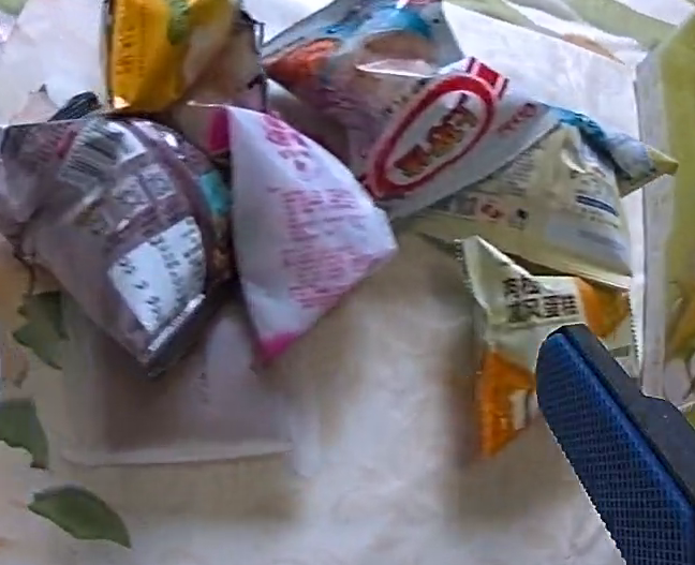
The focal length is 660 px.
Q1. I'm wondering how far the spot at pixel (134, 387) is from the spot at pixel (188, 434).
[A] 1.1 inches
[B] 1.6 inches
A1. [A]

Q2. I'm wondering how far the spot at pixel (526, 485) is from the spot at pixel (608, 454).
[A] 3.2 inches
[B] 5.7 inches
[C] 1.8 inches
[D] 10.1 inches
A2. [D]

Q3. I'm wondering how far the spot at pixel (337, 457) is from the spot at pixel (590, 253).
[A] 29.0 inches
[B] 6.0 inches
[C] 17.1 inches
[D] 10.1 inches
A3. [B]

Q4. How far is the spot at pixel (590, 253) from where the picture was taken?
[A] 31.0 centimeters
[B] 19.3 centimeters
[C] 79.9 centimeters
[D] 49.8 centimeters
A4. [A]

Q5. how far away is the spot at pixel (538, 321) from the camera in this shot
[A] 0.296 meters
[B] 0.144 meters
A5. [A]

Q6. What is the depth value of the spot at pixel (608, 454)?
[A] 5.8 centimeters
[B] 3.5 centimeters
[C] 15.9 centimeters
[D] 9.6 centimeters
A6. [D]

